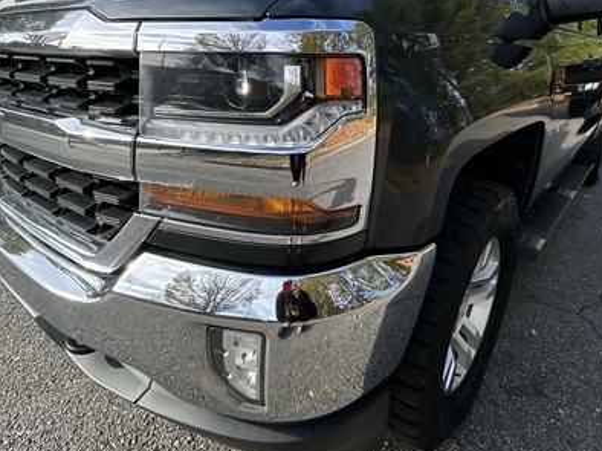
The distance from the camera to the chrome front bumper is 5ft.
